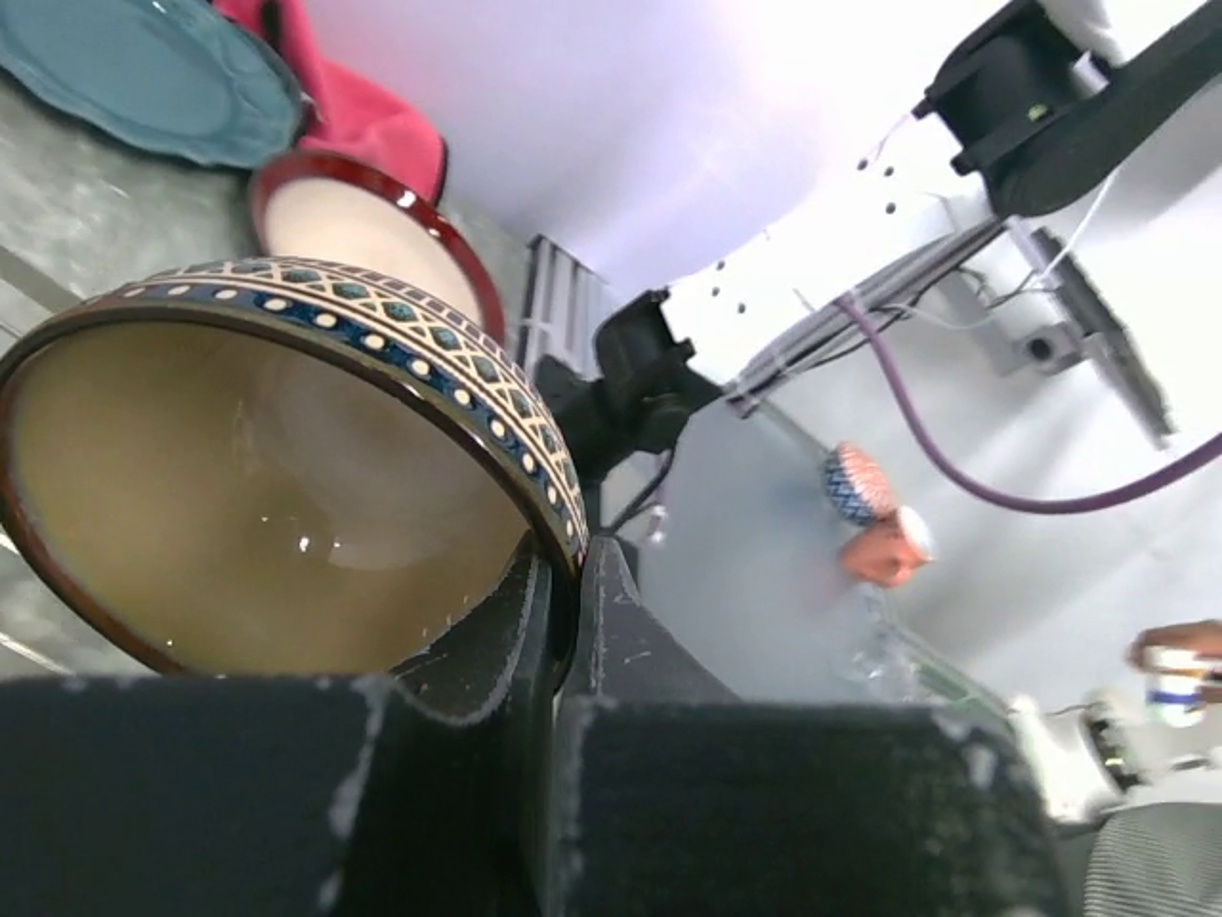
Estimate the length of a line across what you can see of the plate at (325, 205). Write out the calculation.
Physical size ≈ 19.0 cm
Edge pixels: (253, 183), (490, 275)
Size in pixels = √((490 − 253)² + (275 − 183)²) = 254 px
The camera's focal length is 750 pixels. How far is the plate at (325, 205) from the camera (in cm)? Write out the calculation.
Distance = focal length × physical size / size in pixels = 750 × 19.0 / 254 = 56.1 cm
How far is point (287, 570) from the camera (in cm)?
17.8
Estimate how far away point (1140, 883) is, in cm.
84.7
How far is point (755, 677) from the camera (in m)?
0.626
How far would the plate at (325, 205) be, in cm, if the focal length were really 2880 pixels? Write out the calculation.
Distance = focal length × physical size / size in pixels = 2880 × 19.0 / 254 = 215.4 cm
